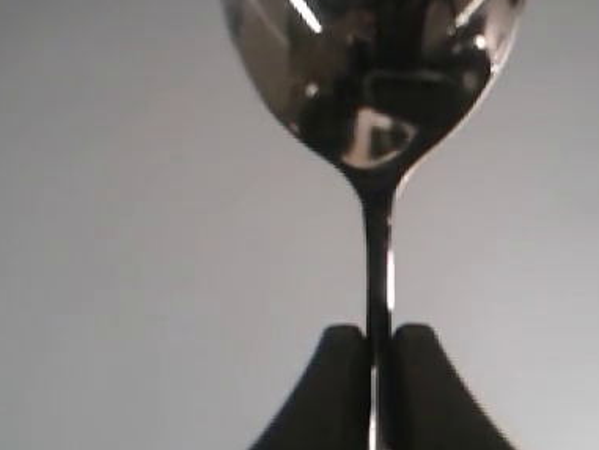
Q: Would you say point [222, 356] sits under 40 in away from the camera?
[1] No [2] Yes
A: [2]
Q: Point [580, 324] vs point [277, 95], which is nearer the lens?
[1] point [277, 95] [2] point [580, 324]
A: [1]
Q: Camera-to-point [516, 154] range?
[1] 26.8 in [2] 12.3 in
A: [1]
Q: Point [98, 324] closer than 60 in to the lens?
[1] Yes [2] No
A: [1]
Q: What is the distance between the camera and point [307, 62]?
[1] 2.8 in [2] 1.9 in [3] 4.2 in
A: [3]
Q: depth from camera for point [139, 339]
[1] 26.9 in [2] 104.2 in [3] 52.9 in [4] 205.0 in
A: [1]
